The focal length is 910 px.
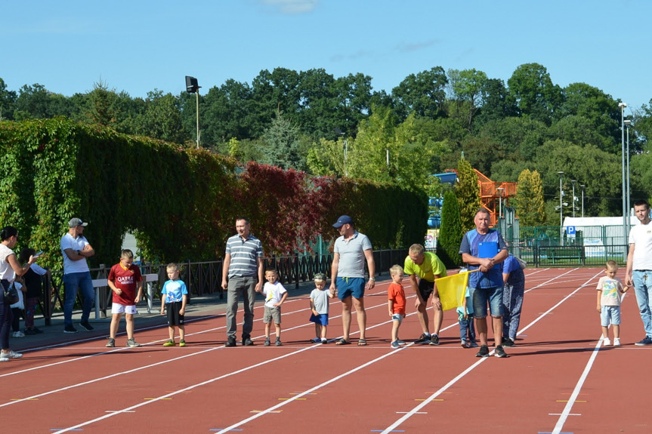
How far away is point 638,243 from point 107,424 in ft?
25.5

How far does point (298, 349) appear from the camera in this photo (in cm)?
1297

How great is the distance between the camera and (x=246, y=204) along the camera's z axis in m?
28.9

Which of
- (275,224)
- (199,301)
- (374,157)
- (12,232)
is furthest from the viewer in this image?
(374,157)

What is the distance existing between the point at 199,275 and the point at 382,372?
14711mm

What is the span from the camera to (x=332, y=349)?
41.9ft

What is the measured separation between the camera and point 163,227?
80.1 ft

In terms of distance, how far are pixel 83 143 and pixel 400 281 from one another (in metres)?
10.2

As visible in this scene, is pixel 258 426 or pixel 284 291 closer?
pixel 258 426

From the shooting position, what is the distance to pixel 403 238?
146ft

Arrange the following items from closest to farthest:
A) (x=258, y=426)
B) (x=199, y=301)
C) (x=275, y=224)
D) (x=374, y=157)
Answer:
1. (x=258, y=426)
2. (x=199, y=301)
3. (x=275, y=224)
4. (x=374, y=157)

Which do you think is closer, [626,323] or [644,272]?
[644,272]

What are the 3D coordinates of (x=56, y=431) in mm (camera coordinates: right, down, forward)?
(-2187, 1740, 7340)

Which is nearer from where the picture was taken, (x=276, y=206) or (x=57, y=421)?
(x=57, y=421)

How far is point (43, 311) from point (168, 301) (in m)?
4.85

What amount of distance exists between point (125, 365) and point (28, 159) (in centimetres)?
998

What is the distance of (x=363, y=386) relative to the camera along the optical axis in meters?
9.47

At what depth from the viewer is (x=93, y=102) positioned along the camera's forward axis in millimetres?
67750

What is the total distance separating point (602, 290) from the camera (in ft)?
42.8

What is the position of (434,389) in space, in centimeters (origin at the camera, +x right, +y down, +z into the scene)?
(110, 175, 921)

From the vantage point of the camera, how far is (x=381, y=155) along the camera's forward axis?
186ft

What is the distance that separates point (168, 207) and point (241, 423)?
17520 mm

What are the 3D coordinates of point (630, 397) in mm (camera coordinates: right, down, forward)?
(2872, 1703, 8539)
